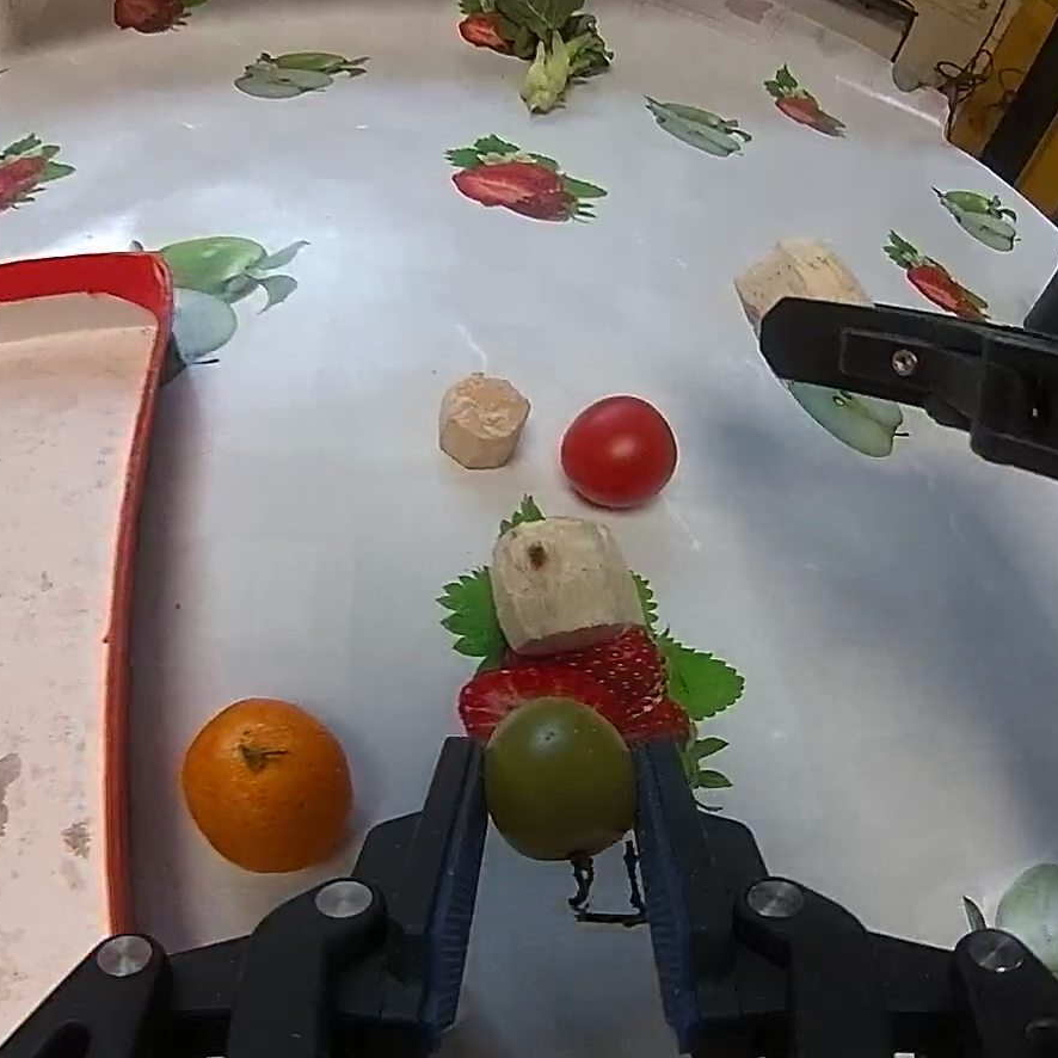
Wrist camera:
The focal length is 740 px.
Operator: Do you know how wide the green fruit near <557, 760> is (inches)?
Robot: 0.9
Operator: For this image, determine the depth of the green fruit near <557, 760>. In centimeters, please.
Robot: 11.3
